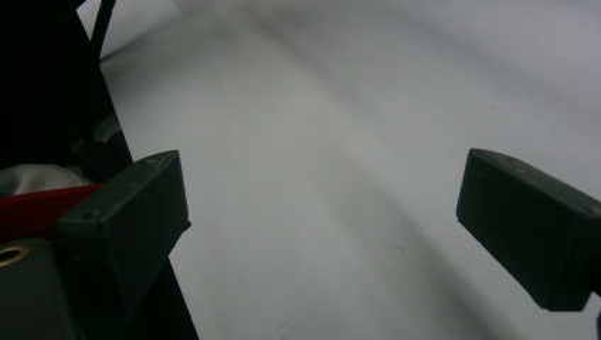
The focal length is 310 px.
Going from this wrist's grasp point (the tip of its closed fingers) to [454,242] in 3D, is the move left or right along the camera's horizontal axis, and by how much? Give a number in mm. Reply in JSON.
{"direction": "right", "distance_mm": 58}

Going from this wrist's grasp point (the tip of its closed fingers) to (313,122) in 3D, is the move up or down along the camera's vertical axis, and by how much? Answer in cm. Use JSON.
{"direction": "up", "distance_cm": 3.6}

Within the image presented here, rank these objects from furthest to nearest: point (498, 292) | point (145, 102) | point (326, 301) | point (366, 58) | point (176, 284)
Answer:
1. point (145, 102)
2. point (366, 58)
3. point (176, 284)
4. point (326, 301)
5. point (498, 292)

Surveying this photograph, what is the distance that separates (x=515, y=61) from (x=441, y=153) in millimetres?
69

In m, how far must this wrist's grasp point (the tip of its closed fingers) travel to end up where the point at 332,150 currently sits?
0.070

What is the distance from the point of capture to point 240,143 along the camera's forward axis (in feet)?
0.683

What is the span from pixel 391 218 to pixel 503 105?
82 millimetres

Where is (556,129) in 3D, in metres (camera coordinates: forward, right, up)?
(0.141, 0.118, 0.019)

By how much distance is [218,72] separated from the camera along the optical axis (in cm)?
25.6

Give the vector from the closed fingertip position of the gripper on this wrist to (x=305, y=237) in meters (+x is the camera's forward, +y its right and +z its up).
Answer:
(0.047, -0.006, -0.028)

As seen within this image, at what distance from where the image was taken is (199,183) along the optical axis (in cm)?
20.4

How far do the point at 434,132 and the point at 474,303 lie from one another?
0.084m

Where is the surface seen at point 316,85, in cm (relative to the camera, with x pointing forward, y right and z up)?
(20.9, 1.1, 5.7)

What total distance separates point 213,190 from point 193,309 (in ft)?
0.229

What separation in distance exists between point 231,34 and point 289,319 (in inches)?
9.49

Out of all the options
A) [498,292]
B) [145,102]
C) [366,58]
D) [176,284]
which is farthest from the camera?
[145,102]

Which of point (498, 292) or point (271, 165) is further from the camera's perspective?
point (271, 165)

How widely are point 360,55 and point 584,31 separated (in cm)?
11.7

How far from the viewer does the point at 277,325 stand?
0.467 feet

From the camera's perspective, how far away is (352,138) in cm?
17.9

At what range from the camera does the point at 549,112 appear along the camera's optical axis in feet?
0.478

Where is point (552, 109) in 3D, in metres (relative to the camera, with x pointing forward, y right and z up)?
(0.146, 0.121, 0.029)

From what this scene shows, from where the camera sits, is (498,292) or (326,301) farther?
(326,301)

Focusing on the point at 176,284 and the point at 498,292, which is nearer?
the point at 498,292

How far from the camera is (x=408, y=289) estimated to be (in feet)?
0.428

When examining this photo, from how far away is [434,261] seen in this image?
13.2cm

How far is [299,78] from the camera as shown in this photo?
0.717ft
